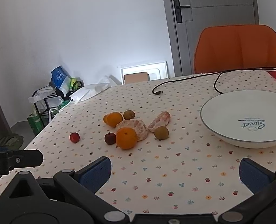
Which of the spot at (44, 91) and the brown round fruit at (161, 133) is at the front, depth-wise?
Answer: The brown round fruit at (161, 133) is closer.
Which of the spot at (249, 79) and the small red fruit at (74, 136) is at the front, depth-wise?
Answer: The small red fruit at (74, 136) is closer.
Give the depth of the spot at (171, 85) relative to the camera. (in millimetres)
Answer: 667 mm from the camera.
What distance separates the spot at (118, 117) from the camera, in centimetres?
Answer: Somewhere near 47.2 cm.
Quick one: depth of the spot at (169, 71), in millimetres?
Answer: Roughly 1959 mm from the viewpoint.
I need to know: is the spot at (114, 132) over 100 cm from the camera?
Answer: no
